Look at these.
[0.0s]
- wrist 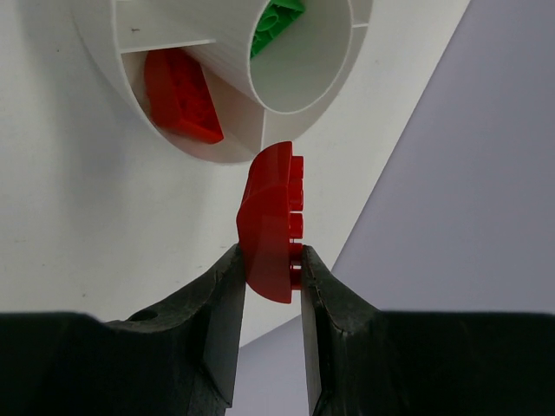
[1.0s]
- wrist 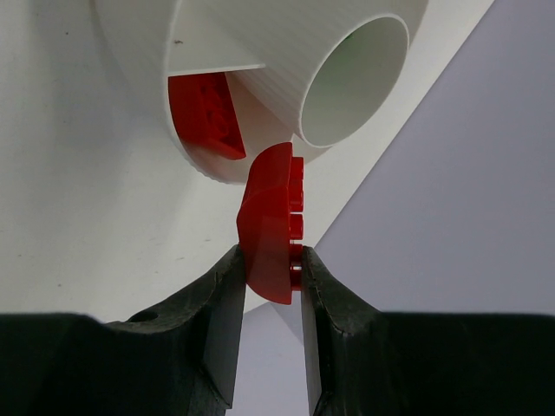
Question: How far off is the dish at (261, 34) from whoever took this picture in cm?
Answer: Around 13.3 cm.

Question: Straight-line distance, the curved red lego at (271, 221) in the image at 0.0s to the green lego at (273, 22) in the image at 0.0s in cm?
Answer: Around 11.6 cm.

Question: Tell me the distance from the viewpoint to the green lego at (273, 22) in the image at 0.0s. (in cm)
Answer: Around 17.8 cm.

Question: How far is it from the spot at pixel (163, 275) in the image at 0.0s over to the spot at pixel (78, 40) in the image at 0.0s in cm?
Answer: Around 24.4 cm.

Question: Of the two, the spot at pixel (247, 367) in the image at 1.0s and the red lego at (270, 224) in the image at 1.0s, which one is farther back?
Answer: The spot at pixel (247, 367) in the image at 1.0s.

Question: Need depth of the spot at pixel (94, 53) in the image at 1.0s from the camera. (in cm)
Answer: Around 18.2 cm.

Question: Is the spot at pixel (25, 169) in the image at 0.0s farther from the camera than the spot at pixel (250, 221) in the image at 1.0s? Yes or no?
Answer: Yes.

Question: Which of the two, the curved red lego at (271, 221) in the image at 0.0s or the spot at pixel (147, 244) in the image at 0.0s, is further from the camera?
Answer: The spot at pixel (147, 244) in the image at 0.0s.

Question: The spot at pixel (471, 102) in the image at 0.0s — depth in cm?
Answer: Around 45.6 cm.

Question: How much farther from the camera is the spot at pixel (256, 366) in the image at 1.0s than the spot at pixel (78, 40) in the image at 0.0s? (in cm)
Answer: 47.0 cm.

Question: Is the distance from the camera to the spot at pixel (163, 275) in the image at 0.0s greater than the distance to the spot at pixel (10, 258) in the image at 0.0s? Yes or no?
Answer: Yes.

